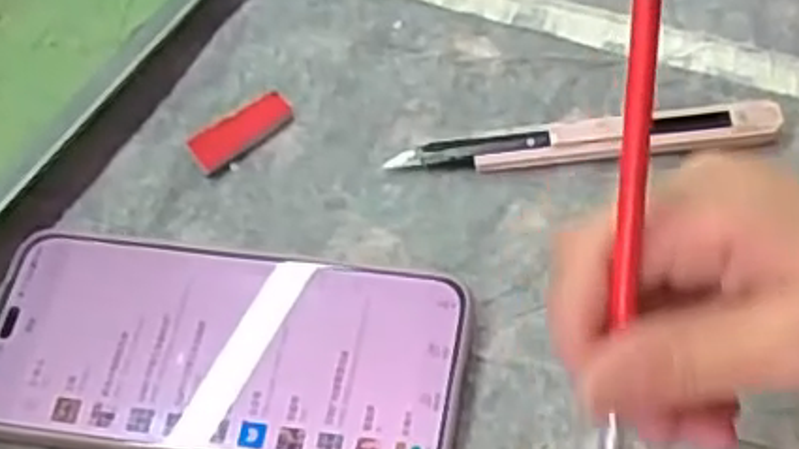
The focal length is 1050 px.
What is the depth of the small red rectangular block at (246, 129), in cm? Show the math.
Edges: (195, 163), (288, 100)
True size across the line of sight: about 4.3 cm
Apparent size = sqrt((288 - 195)^2 + (163 - 100)^2) = 112 px
Distance from the camera = focal length * true size / apparent size = 1050 * 4.3 / 112 = 40.3 cm
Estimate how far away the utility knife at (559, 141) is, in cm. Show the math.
Edges: (383, 163), (785, 121)
True size across the line of sight: about 15.1 cm
Apparent size = sqrt((785 - 383)^2 + (163 - 121)^2) = 404 px
Distance from the camera = focal length * true size / apparent size = 1050 * 15.1 / 404 = 39.2 cm
